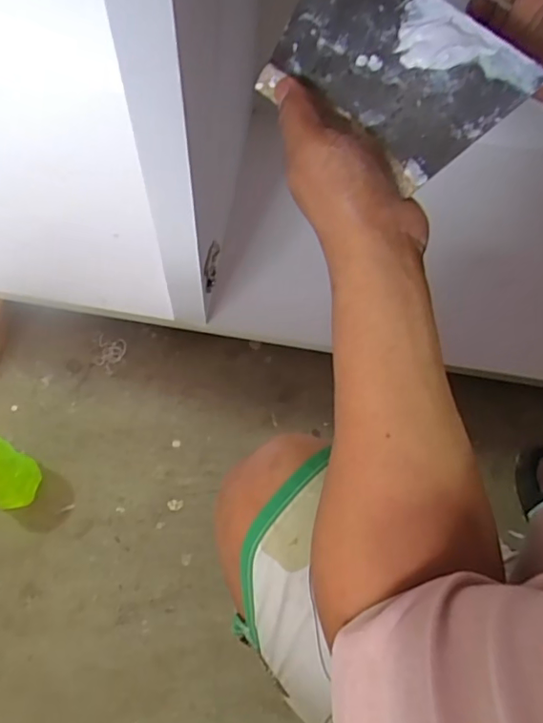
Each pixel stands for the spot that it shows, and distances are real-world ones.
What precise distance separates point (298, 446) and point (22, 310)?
47.1 cm

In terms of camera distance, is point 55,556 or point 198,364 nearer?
point 55,556

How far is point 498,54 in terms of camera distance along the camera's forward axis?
0.974 ft

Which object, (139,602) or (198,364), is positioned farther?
(198,364)

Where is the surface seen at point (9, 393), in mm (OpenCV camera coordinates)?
(-332, 41, 662)

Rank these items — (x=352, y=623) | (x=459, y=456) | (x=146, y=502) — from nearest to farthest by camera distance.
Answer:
(x=352, y=623)
(x=459, y=456)
(x=146, y=502)

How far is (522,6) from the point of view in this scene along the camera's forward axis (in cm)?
39.0

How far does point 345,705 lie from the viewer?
0.239 metres

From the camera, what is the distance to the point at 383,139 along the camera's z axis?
1.027 ft

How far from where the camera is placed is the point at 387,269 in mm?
286

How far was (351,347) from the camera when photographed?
0.290m

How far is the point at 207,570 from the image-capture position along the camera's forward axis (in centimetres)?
60.0

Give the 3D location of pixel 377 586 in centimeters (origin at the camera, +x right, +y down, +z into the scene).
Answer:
(5.0, 10.8, 26.0)

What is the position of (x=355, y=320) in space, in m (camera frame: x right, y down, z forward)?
(0.044, -0.022, 0.288)

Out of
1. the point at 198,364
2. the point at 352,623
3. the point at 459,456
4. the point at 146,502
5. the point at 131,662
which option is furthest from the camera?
the point at 198,364

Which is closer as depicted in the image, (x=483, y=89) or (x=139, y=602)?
(x=483, y=89)

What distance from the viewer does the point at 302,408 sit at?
67.9cm

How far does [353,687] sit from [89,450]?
19.13 inches

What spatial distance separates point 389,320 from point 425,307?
0.024 metres

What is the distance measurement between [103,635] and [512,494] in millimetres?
503

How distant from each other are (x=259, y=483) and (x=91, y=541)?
1.179ft

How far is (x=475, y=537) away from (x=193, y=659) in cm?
41.4

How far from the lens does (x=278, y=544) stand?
316 millimetres
